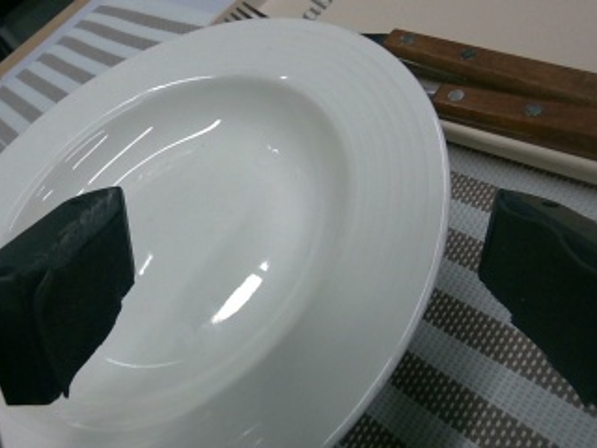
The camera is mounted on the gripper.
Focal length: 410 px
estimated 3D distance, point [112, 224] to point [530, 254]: 8.7 cm
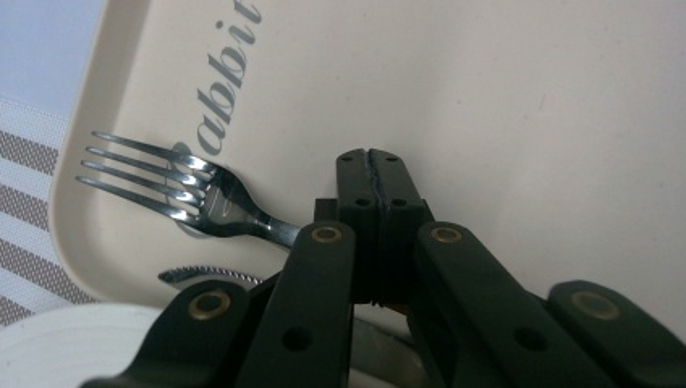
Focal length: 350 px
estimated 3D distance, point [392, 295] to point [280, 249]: 4.6 cm
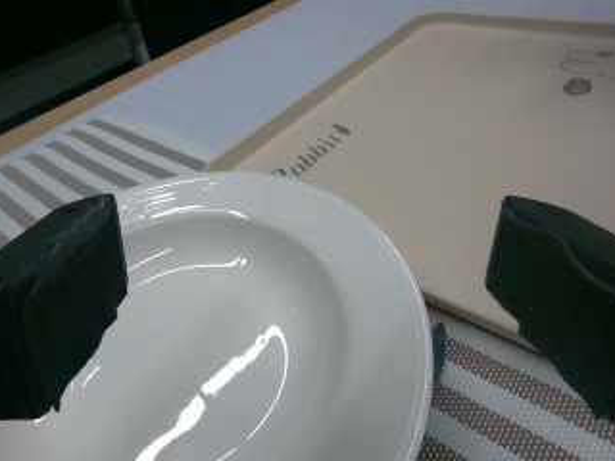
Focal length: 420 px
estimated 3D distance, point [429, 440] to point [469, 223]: 12.4 cm
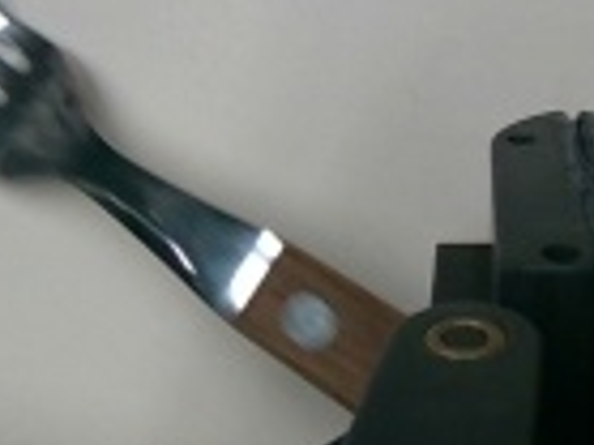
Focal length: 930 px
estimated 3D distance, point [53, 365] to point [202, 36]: 5.6 cm
